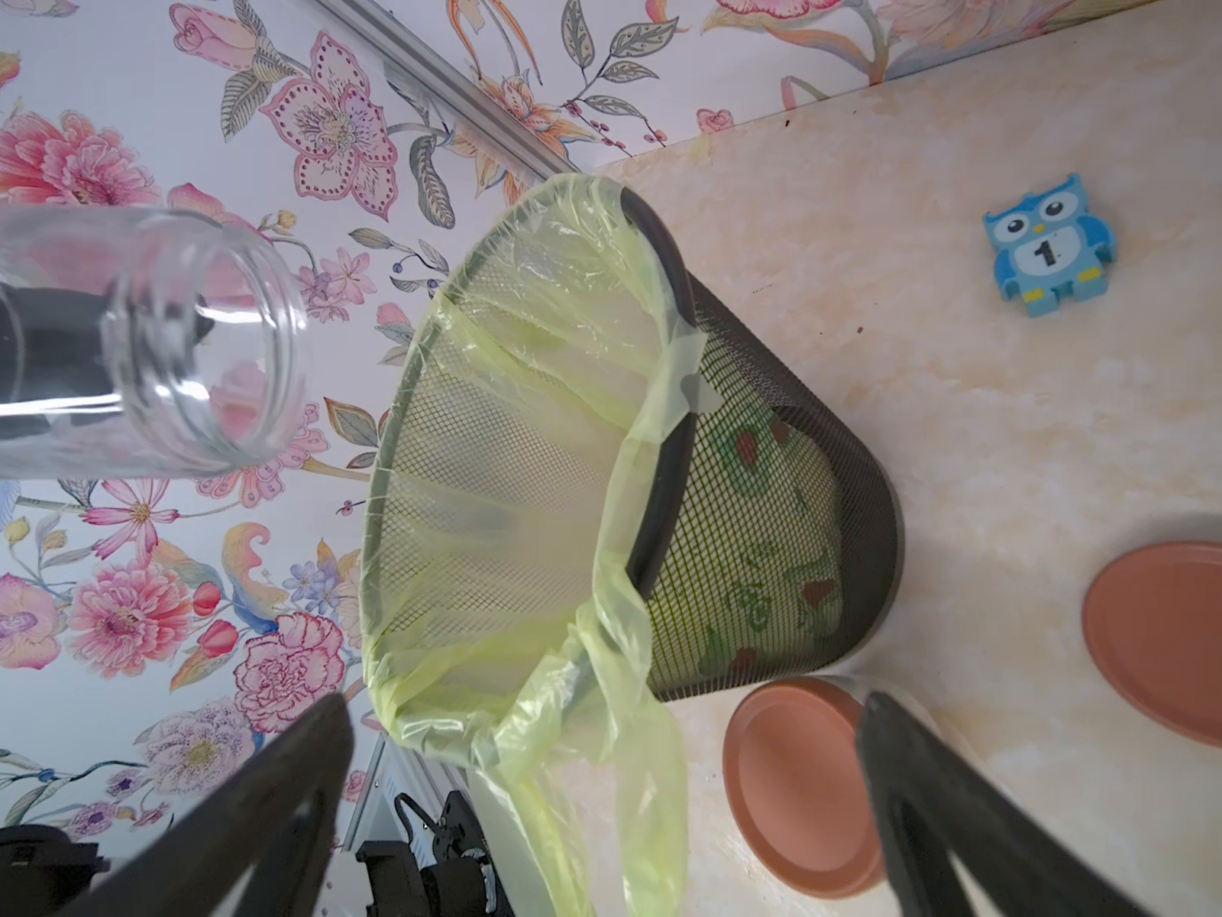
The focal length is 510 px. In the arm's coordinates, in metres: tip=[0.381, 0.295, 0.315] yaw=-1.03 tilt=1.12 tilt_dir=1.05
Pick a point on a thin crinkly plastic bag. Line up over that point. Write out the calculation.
Thin crinkly plastic bag: at (625, 740)
Spot straight below the gripper: (982, 715)
Error right in the image ≈ -0.026 m
Error up in the image ≈ -0.004 m
Image right, in the arm's axes = (cos(yaw), sin(yaw)) = (cos(-1.03), sin(-1.03)) = (0.515, -0.857)
Image up, in the arm's axes = (-sin(yaw), cos(yaw)) = (0.857, 0.515)
Move = error right × image right + error up × image up = -0.026 × (0.515, -0.857) + (-0.004) × (0.857, 0.515) = (-0.017, 0.020) m
New position = tip + move = (0.381, 0.295) + (-0.017, 0.020) = (0.364, 0.315) m
Length of the move = √((-0.017)² + 0.020²) = 0.026 m
Already lined up (within 0.02 m)? 0.026 ≥ 0.02, so no
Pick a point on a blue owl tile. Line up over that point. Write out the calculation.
Blue owl tile: at (1050, 245)
Spot straight below the gripper: (982, 715)
Error right in the image ≈ 0.100 m
Error up in the image ≈ 0.233 m
Image right, in the arm's axes = (cos(yaw), sin(yaw)) = (cos(-1.03), sin(-1.03)) = (0.515, -0.857)
Image up, in the arm's axes = (-sin(yaw), cos(yaw)) = (0.857, 0.515)
Move = error right × image right + error up × image up = 0.100 × (0.515, -0.857) + 0.233 × (0.857, 0.515) = (0.251, 0.034) m
New position = tip + move = (0.381, 0.295) + (0.251, 0.034) = (0.632, 0.329) m
Length of the move = √(0.251² + 0.034²) = 0.253 m
Already lined up (within 0.02 m)? 0.253 ≥ 0.02, so no
